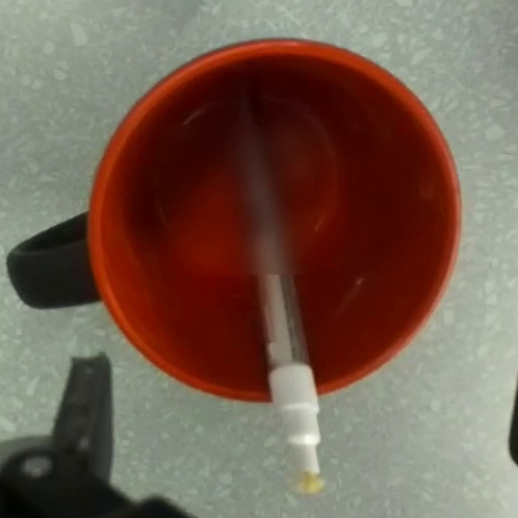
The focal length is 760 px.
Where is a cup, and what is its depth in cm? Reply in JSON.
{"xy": [147, 254], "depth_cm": 23.0}
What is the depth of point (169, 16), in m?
0.249
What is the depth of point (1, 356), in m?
0.285
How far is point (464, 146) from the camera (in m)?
0.259
